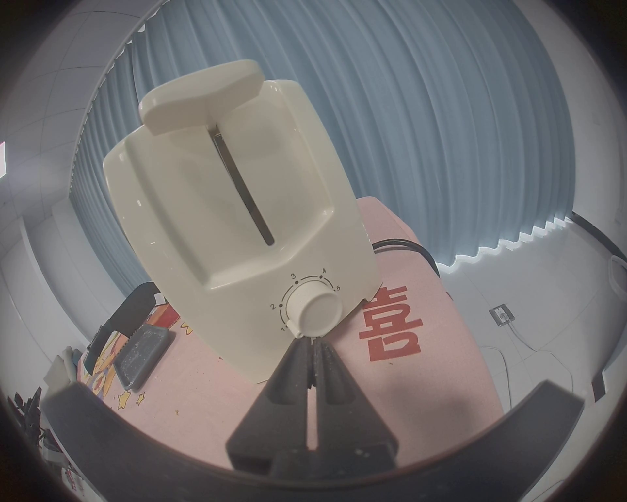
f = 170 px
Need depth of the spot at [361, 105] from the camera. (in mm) 626
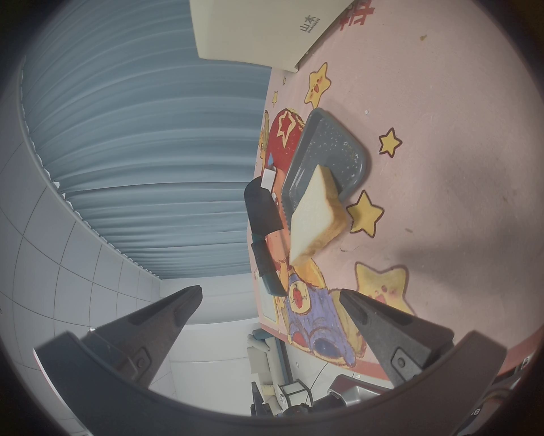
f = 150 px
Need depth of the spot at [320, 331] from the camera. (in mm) 167
